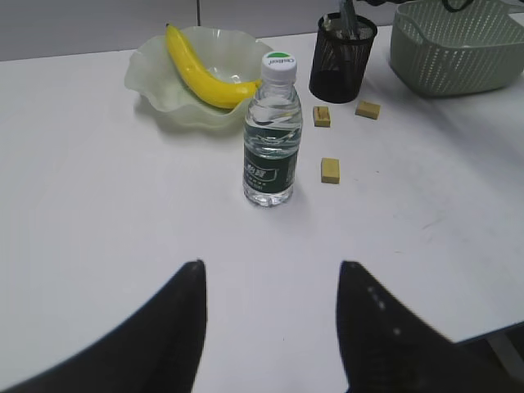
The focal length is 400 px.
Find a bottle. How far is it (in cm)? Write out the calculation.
Position in the image: (273, 118)
Opposite edges: (245, 127), (300, 131)
Size in pixels = sqrt((300 - 245)^2 + (131 - 127)^2) = 55 px
Physical size ≈ 5.4 cm
Distance = focal length * physical size / size in pixels = 400 * 5.4 / 55 = 39.3 cm
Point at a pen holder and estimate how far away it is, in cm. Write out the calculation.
Position in the image: (341, 57)
Opposite edges: (314, 54), (367, 62)
Size in pixels = sqrt((367 - 314)^2 + (62 - 54)^2) = 54 px
Physical size ≈ 7.4 cm
Distance = focal length * physical size / size in pixels = 400 * 7.4 / 54 = 54.8 cm
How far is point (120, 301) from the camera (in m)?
0.369
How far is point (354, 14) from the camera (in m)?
0.570
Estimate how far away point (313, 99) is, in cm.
60.4
